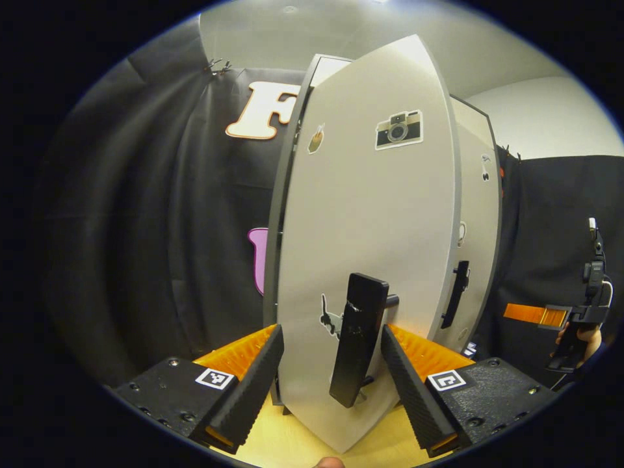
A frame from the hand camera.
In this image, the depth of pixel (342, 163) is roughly 19.8 centimeters.
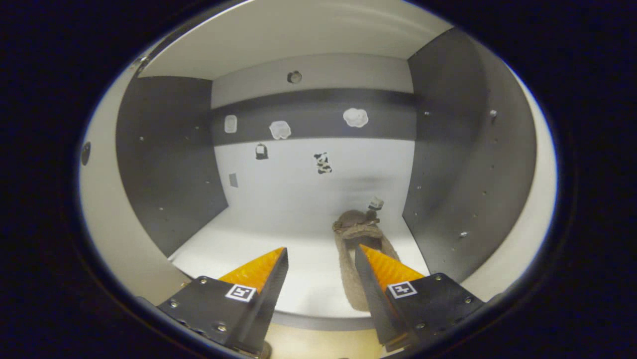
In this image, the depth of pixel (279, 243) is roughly 28.8 centimeters.
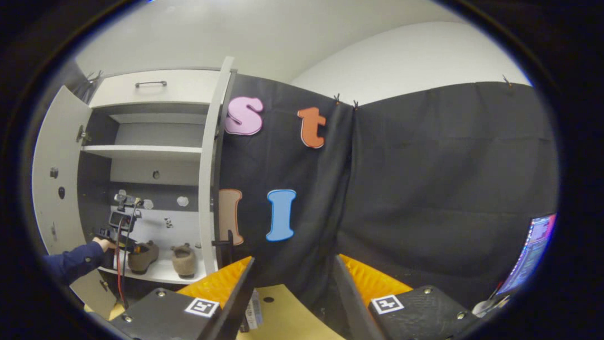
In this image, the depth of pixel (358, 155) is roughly 103.2 centimeters.
